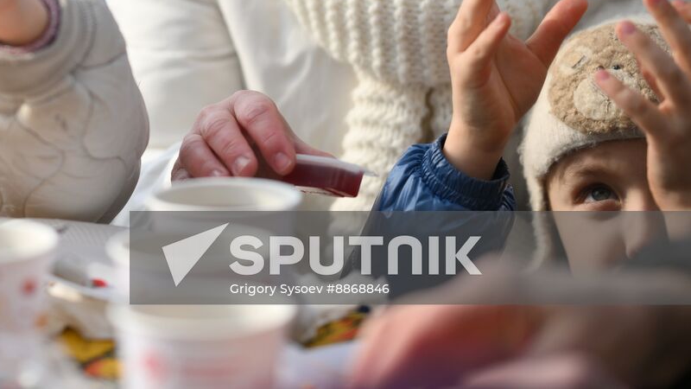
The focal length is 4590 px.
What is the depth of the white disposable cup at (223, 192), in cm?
241.8
